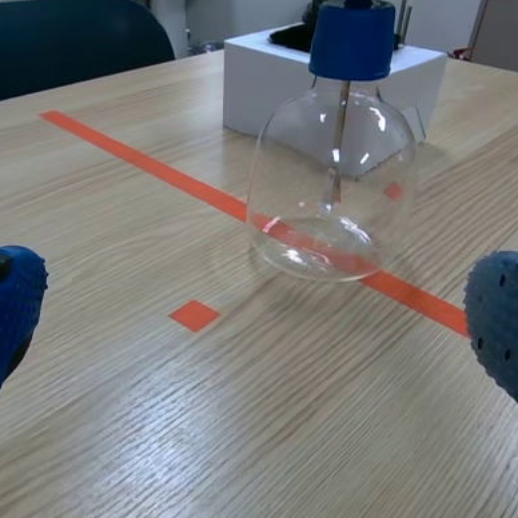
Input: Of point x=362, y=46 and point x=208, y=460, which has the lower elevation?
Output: point x=208, y=460
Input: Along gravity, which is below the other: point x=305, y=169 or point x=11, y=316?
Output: point x=305, y=169
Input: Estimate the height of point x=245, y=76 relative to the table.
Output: 5.2 centimeters
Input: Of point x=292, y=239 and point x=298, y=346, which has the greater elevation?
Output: point x=292, y=239
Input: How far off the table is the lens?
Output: 18.0 centimeters
